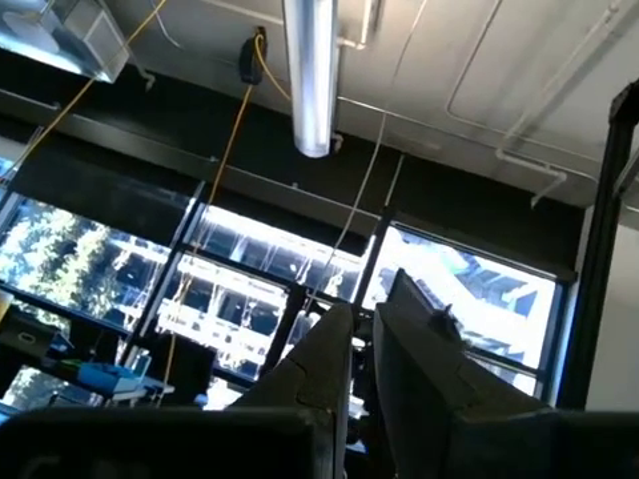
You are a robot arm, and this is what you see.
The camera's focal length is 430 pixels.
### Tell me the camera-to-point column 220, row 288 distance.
About 337 cm

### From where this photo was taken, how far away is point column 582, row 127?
About 280 cm

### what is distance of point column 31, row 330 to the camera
About 196 cm

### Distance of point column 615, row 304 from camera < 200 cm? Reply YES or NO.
NO

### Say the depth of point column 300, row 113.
About 273 cm

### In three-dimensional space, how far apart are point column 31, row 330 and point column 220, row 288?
About 152 cm

